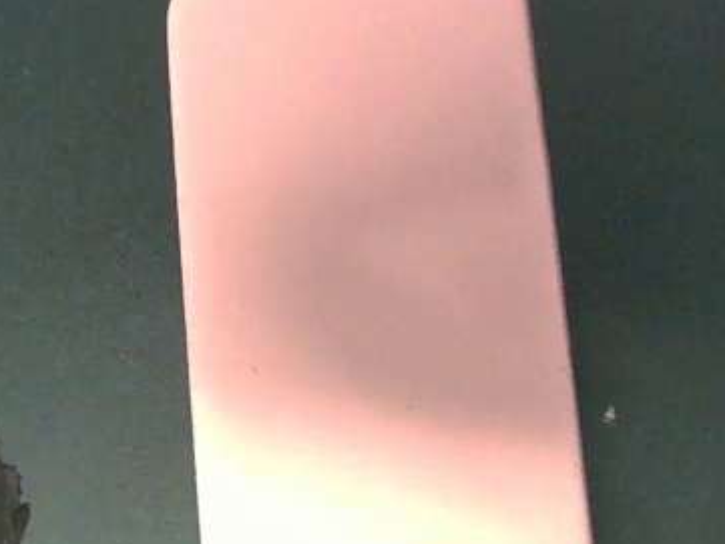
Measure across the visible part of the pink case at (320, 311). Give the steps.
Actual size ≈ 6.8 cm
Opposite edges: (188, 322), (560, 293)
Size in pixels = √((560 - 188)² + (322 - 293)²) = 373 px
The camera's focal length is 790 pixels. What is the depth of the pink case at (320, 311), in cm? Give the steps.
Distance = focal length · actual size / size in pixels = 790 · 6.8 / 373 = 14.4 cm
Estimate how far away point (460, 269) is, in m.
0.142
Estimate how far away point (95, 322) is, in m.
0.172
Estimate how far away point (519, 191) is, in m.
0.143
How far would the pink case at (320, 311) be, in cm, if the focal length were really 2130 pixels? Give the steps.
Distance = focal length · actual size / size in pixels = 2130 · 6.8 / 373 = 38.8 cm
